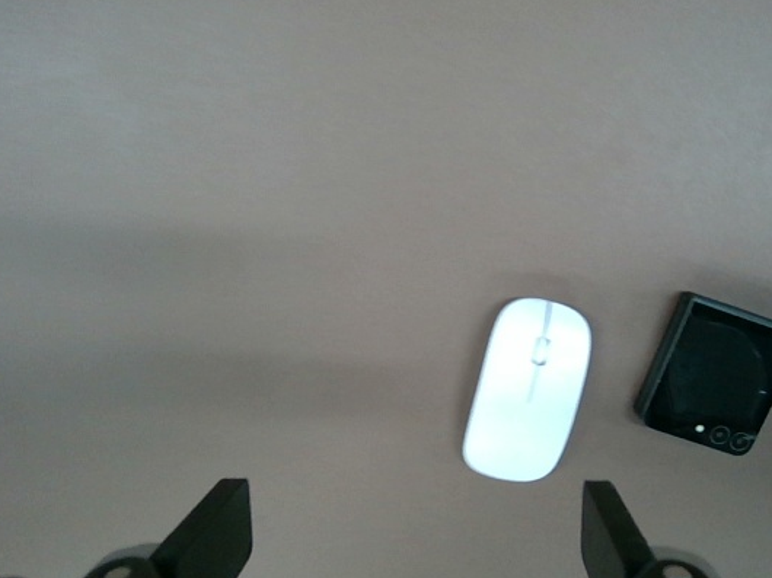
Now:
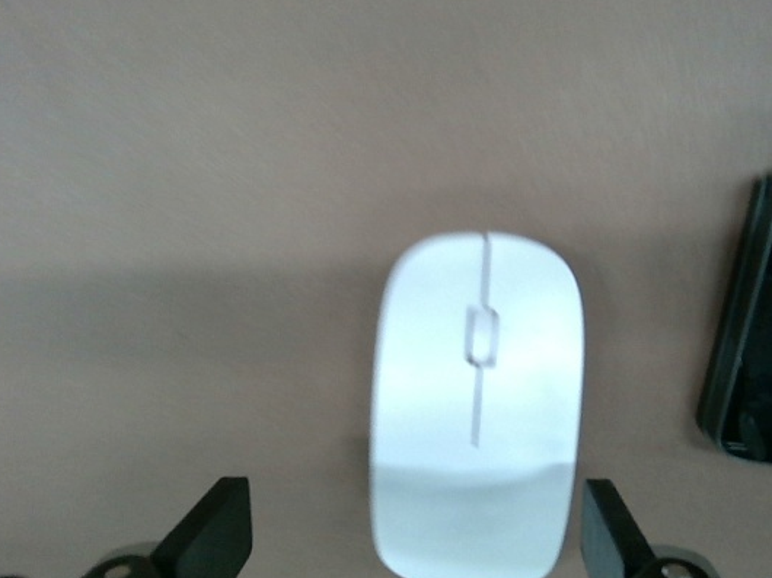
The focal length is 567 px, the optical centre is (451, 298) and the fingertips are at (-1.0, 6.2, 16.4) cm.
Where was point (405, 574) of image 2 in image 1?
[474, 465]
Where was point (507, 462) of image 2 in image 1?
[542, 412]
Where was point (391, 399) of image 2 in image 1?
[491, 374]
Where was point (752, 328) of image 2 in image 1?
[667, 367]
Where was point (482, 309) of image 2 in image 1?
[543, 338]
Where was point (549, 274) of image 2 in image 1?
[577, 325]
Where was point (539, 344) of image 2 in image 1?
[567, 357]
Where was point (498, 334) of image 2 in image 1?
[549, 350]
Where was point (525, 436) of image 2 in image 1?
[553, 400]
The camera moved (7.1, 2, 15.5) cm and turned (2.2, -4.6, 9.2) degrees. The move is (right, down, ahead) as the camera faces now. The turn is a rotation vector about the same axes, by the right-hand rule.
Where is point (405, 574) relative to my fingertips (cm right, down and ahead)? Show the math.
In image 1: (474, 465)
Lens distortion: small
Corrected for the turn = (474, 465) rotated by (-2.2, 4.6, -9.2) degrees = (549, 481)
Disparity in x = 549 - 405 = 144 px
Pixels from centre = 549 - 451 = 98 px
Depth = (focal length · move right - pixels from centre · move ahead) / disparity = (567 · 7.1 - 98 · 15.5) / 144 = (4025.7 - 1519) / 144 = 2506.7 / 144 = 17.4 cm
Right of the camera = (x - centre x) · depth / focal length = (405 - 451) · 17.4 / 567 = -1.4 cm
Down from the camera = (y - centre y) · depth / focal length = (574 - 298) · 17.4 / 567 = 8.5 cm
From the fingertips = (right, down, depth) - fingertips = (-1.4, 8.5, 17.4) - (-1.0, 6.2, 16.4) = (-0.4, 2.3, 1.0) cm
Would the fingertips close on that exact spot? no
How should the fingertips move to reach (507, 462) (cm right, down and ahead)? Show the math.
In image 1: (542, 412)
Lens distortion: small
Corrected for the turn = (542, 412) rotated by (-2.2, 4.6, -9.2) degrees = (610, 417)
Disparity in x = 610 - 507 = 103 px
Pixels from centre = 610 - 451 = 159 px
Depth = (focal length · move right - pixels from centre · move ahead) / disparity = (567 · 7.1 - 159 · 15.5) / 103 = (4025.7 - 2464.5) / 103 = 1561.2 / 103 = 15.2 cm
Right of the camera = (x - centre x) · depth / focal length = (507 - 451) · 15.2 / 567 = 1.5 cm
Down from the camera = (y - centre y) · depth / focal length = (462 - 298) · 15.2 / 567 = 4.4 cm
From the fingertips = (right, down, depth) - fingertips = (1.5, 4.4, 15.2) - (-1.0, 6.2, 16.4) = (2.5, -1.8, -1.2) cm
Would the fingertips close on that exact spot? no
